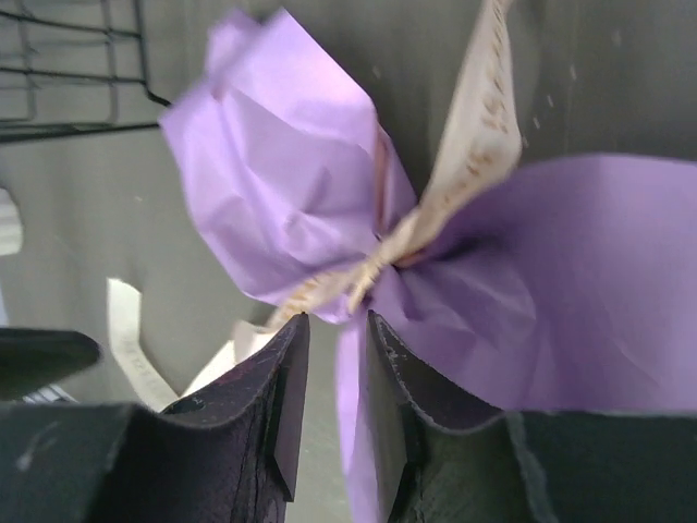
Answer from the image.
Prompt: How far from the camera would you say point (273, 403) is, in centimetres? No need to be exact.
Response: 8 cm

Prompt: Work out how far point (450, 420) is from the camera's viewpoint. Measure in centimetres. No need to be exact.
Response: 6 cm

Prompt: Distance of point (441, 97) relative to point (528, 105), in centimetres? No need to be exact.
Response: 4 cm

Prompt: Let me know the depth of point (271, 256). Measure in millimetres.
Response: 201 mm

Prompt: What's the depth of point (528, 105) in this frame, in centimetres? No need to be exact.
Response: 17 cm

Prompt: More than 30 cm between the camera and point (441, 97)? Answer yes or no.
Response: No

